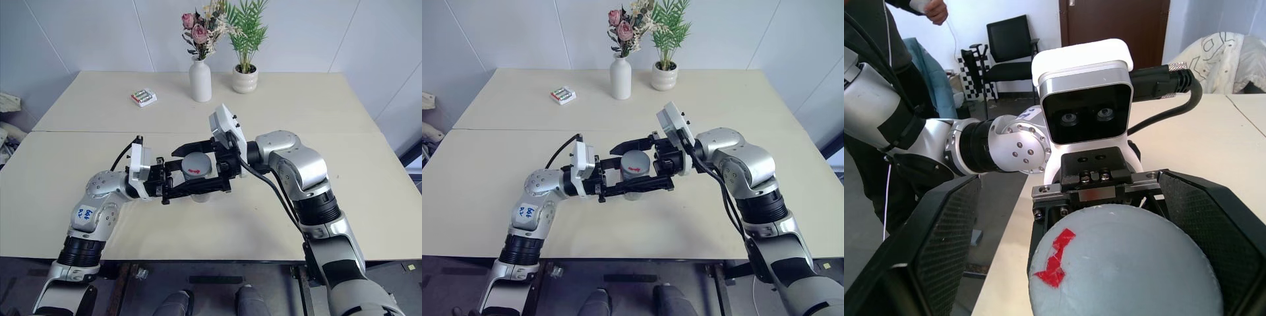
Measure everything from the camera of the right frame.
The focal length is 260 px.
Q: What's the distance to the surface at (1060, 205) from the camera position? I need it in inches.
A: 5.1 in.
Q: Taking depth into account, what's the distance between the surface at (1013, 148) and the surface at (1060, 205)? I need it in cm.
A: 12.8 cm.
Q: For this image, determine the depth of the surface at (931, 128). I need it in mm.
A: 284 mm.
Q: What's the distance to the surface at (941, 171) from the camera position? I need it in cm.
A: 27.6 cm.
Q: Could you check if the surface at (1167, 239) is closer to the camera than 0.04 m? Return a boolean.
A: False
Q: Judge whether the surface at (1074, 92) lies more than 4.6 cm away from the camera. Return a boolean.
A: True
